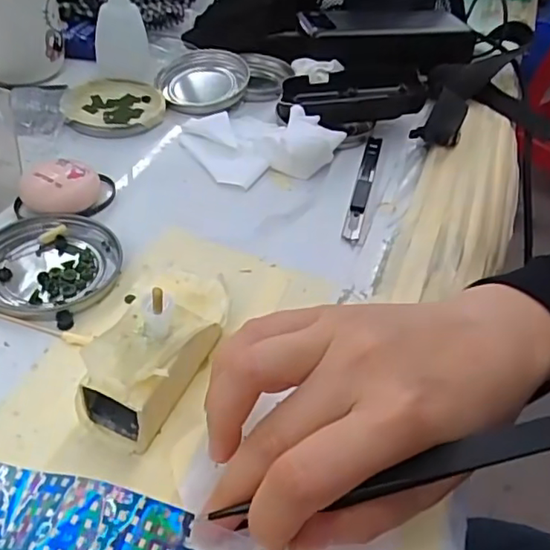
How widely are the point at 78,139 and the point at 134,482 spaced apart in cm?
27.7

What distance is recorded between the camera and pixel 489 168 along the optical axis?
17.64 inches

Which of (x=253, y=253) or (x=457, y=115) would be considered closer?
(x=253, y=253)

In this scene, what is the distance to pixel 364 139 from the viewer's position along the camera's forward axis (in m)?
0.45

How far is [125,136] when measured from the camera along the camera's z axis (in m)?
0.43

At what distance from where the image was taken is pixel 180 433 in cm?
25.3

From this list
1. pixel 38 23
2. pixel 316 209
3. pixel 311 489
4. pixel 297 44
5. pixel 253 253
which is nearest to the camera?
pixel 311 489

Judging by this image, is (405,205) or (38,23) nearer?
(405,205)

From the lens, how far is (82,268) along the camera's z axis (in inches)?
12.58

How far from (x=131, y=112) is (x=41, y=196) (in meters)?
0.15

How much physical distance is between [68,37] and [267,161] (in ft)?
0.81

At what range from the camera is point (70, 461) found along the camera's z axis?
237 mm

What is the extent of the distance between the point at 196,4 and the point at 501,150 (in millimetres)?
358

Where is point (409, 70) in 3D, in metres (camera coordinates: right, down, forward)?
(0.108, -0.165, 0.476)

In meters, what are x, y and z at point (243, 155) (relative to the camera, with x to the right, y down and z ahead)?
(-0.023, -0.085, 0.410)

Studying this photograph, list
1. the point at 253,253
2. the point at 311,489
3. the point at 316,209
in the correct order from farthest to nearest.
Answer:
the point at 316,209 → the point at 253,253 → the point at 311,489

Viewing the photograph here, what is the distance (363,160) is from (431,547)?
286mm

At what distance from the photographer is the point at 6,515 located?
0.12m

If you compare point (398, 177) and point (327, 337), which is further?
point (398, 177)

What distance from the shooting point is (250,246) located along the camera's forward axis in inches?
13.86

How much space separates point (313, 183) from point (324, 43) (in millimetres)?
168

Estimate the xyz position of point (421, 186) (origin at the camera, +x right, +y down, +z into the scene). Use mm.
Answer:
(102, -62, 412)

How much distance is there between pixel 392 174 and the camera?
425 millimetres
